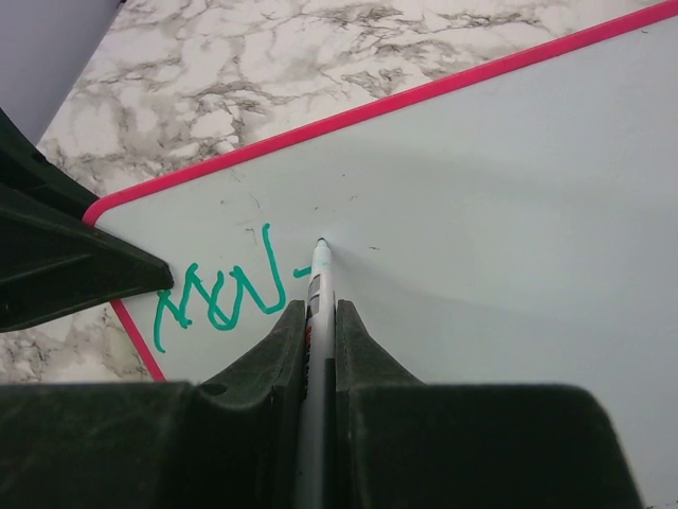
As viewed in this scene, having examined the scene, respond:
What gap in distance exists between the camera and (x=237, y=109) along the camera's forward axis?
475 mm

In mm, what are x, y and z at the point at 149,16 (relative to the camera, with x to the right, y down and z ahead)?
(-274, -343, 587)

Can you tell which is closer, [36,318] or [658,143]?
[658,143]

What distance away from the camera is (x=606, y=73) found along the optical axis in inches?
6.19

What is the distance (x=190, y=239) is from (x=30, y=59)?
1.940ft

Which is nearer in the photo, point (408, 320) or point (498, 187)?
point (498, 187)

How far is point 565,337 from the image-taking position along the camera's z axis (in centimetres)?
19.3

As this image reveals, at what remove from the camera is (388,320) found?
0.198m

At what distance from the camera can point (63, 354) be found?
1.393ft

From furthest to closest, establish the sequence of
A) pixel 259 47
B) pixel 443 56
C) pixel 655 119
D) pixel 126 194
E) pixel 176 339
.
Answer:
pixel 259 47 > pixel 443 56 > pixel 176 339 > pixel 126 194 > pixel 655 119

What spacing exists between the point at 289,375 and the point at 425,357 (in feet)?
0.438

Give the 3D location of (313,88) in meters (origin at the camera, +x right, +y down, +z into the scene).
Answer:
(-0.032, -0.184, 0.455)

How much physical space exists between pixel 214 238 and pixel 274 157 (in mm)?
48

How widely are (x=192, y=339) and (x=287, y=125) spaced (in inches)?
11.74

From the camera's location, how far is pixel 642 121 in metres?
0.162

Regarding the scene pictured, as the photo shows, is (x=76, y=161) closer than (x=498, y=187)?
No

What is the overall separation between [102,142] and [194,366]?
43.0 centimetres

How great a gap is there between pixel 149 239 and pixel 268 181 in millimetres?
64

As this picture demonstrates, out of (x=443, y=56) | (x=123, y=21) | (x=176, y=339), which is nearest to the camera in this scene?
(x=176, y=339)

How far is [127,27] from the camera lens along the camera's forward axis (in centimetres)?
59.3

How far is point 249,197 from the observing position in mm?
186

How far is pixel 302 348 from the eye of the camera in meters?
0.108

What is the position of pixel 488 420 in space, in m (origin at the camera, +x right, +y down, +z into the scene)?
(0.013, 0.014, 0.035)
